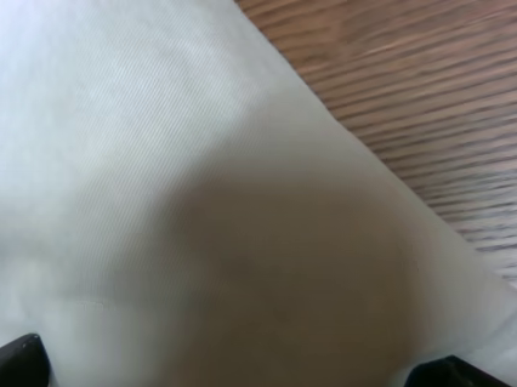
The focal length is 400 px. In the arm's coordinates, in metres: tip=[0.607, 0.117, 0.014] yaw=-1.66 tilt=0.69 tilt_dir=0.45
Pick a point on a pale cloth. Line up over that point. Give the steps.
Pale cloth: at (147, 206)
Going straight down, the gripper lands at: (249, 347)
Offset right in the image ≈ -0.031 m
Offset up in the image ≈ 0.039 m
Image right, in the arm's axes = (cos(yaw), sin(yaw)) = (cos(-1.66), sin(-1.66)) = (-0.089, -0.996)
Image up, in the arm's axes = (-sin(yaw), cos(yaw)) = (0.996, -0.089)
Move = offset right × image right + offset up × image up = -0.031 × (-0.089, -0.996) + 0.039 × (0.996, -0.089) = (0.042, 0.027) m
Target = tip + move = (0.607, 0.117) + (0.042, 0.027) = (0.649, 0.144) m
Length of the move = √(0.042² + 0.027²) = 0.050 m
Lined up to begin with (within 0.02 m)? 0.050 ≥ 0.02, so no
